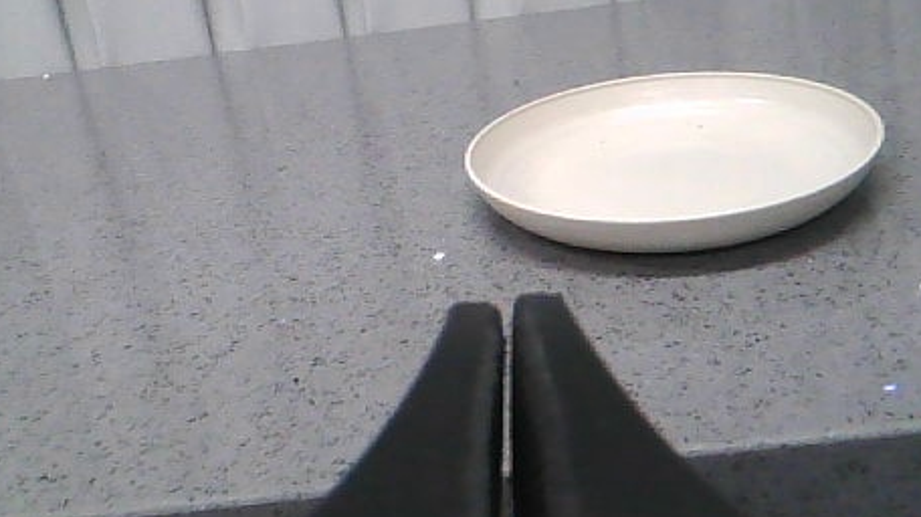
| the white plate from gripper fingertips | 39.8 centimeters |
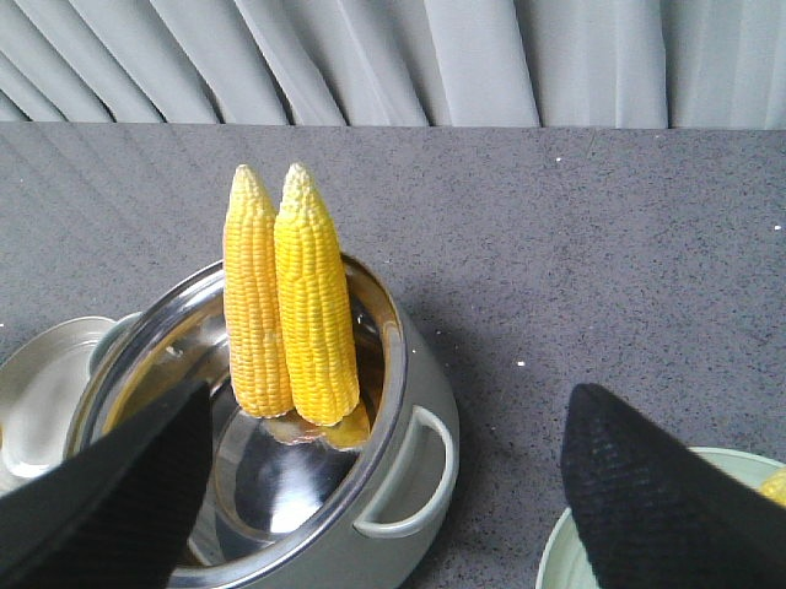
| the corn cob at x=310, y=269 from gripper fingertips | 26.1 centimeters |
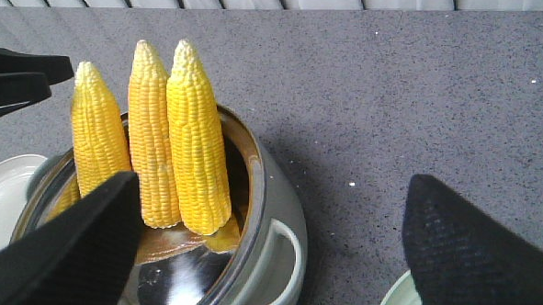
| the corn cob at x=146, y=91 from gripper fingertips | 30.1 centimeters |
